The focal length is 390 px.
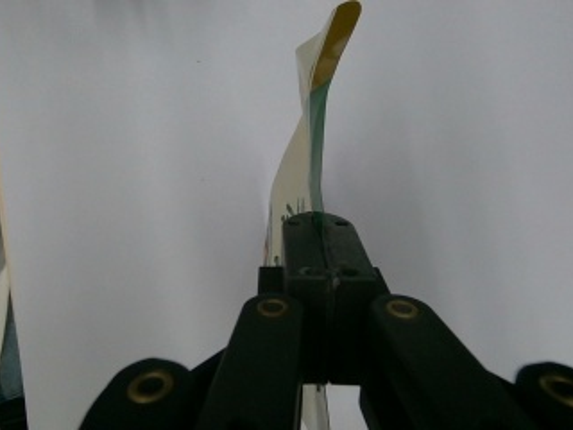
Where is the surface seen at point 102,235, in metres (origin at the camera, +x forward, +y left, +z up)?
(0.301, 0.144, -0.016)

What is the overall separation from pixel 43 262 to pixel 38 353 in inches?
2.78

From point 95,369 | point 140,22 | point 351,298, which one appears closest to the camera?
point 351,298

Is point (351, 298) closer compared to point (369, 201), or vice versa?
point (351, 298)

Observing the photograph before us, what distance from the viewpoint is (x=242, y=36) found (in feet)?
1.04

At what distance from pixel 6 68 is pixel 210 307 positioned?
0.845 feet

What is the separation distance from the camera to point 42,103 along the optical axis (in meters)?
0.31

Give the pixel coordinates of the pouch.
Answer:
[308, 171]

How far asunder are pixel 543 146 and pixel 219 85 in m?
0.27

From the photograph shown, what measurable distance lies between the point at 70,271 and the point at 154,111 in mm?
142

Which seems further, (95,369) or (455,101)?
(455,101)

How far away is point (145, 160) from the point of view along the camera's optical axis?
0.31 m

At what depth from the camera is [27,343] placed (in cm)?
29.5

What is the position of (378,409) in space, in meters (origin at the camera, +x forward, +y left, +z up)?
(0.071, -0.017, -0.035)

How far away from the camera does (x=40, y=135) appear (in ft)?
1.01

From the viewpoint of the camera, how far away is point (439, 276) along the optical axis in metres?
0.31

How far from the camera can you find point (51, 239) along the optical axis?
301 millimetres

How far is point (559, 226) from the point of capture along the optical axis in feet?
1.03
